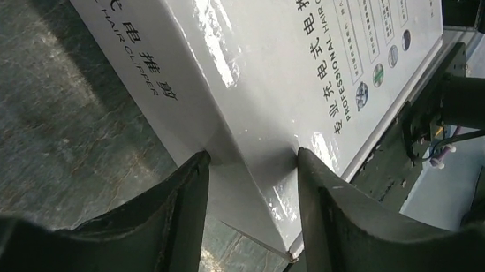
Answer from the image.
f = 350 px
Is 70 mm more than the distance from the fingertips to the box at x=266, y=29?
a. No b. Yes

b

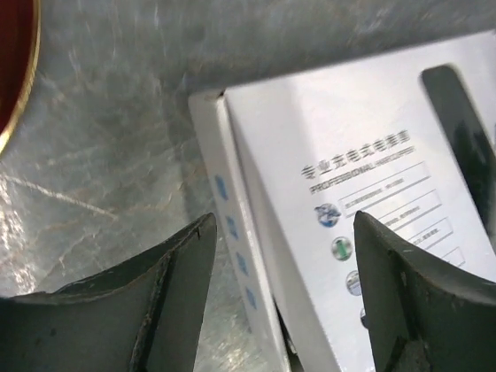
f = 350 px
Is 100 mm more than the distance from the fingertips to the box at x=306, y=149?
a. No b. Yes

b

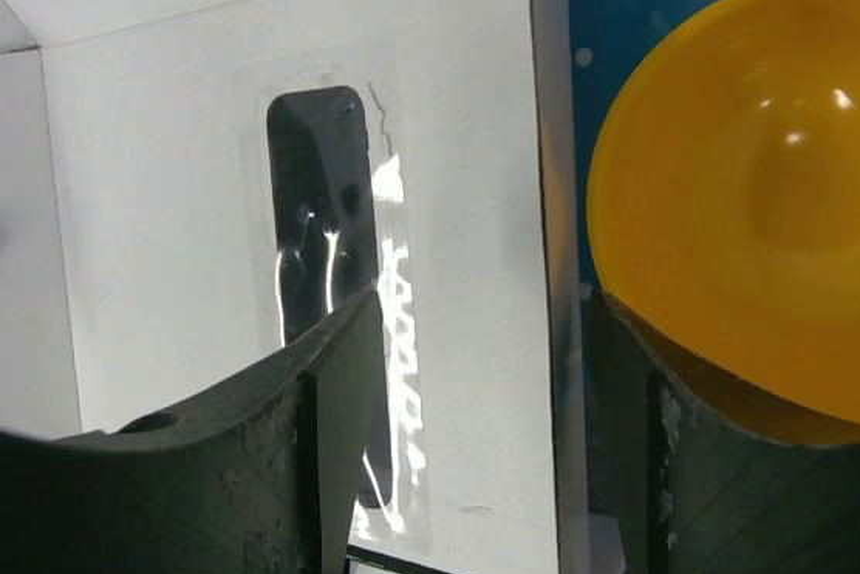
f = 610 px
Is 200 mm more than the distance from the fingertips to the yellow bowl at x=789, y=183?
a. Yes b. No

a

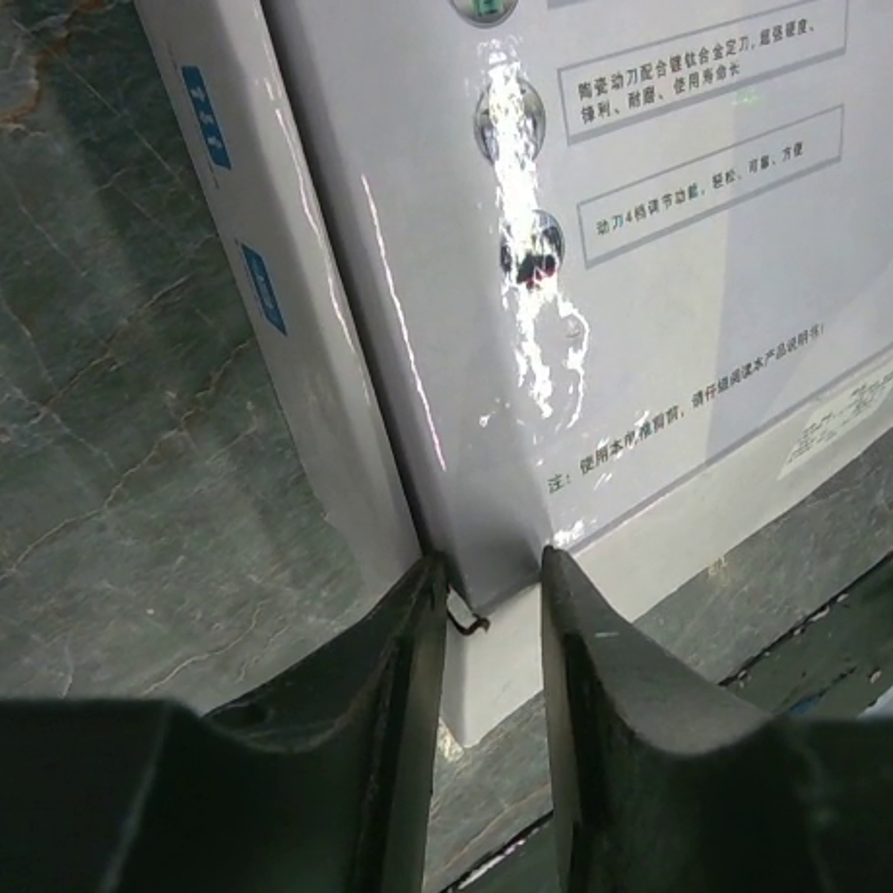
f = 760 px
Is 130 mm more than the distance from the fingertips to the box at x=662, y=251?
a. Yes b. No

a

